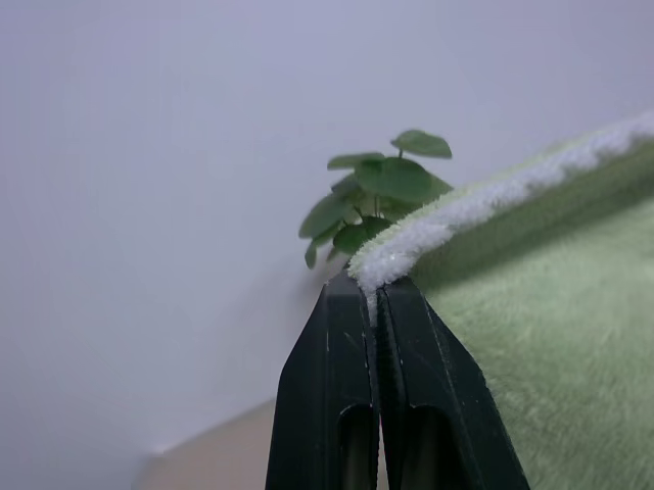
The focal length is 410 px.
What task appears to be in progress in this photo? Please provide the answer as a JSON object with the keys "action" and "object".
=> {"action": "gripping and lifting by the edge", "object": "green cloth with a white fuzzy border"}
Which has more distance from the camera: the small green plant at (x=373, y=197) or the spot at (x=566, y=471)?
=> The small green plant at (x=373, y=197)
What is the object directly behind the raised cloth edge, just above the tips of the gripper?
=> It is a plant with rounded green leaves.
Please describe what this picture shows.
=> A black gripper holds the edge of a soft green cloth with a fuzzy white border, while a plant with rounded green leaves is visible behind it against a pale wall.
